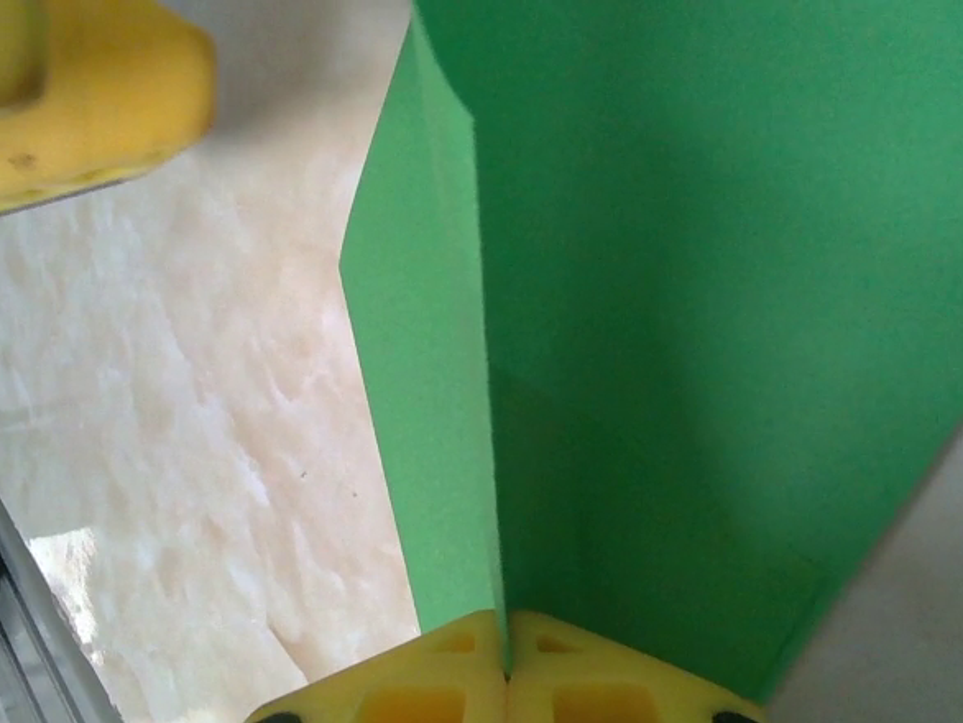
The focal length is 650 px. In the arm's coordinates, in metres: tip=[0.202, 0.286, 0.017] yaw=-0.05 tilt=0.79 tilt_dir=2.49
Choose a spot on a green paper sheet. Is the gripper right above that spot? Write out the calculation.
Green paper sheet: pixel (715, 329)
Going straight down, the gripper lands at: (534, 630)
Gap right in the picture ≈ 0.028 m
Gap up in the picture ≈ 0.044 m
Picture right, in the arm's axes = (cos(yaw), sin(yaw)) = (cos(-0.05), sin(-0.05)) = (0.999, -0.050)
Picture up, in the arm's axes = (-sin(yaw), cos(yaw)) = (0.050, 0.999)
Move = gap right × picture right + gap up × picture up = 0.028 × (0.999, -0.050) + 0.044 × (0.050, 0.999) = (0.030, 0.043) m
Goal = tip + move = (0.202, 0.286) + (0.030, 0.043) = (0.232, 0.329) m
Distance to move = √(0.030² + 0.043²) = 0.052 m
Lined up (within 0.02 m)? 0.052 ≥ 0.02, so no
